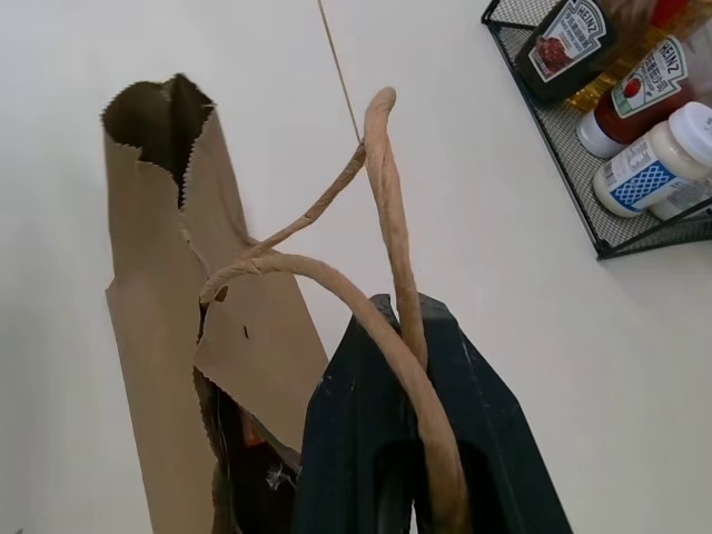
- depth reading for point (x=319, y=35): 380 mm
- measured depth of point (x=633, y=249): 402 mm
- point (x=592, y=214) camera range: 403 mm
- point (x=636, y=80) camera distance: 385 mm
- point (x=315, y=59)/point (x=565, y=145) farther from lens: Point (x=565, y=145)
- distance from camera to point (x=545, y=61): 416 mm
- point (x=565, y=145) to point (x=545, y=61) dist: 82 mm
